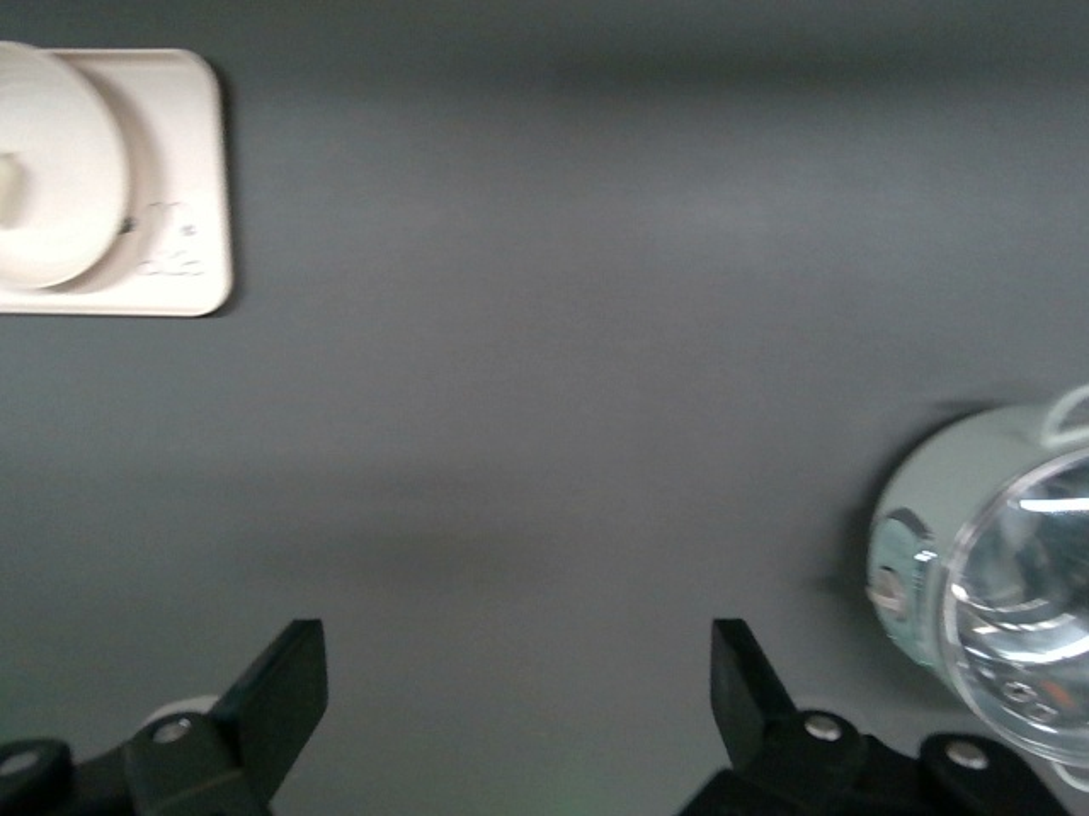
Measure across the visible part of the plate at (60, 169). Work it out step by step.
Physical size ≈ 18.2 cm
Opposite edges: (65, 63), (65, 281)
Size in pixels = 281 - 63 = 218 px
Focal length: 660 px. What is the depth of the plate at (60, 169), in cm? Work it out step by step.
Distance from the camera = focal length · physical size / size in pixels = 660 · 18.2 / 218 = 55.1 cm
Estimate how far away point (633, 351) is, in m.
0.575
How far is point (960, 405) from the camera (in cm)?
56.5
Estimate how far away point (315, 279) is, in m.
0.582
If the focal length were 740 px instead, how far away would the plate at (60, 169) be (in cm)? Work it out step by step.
Distance from the camera = focal length · physical size / size in pixels = 740 · 18.2 / 218 = 61.8 cm
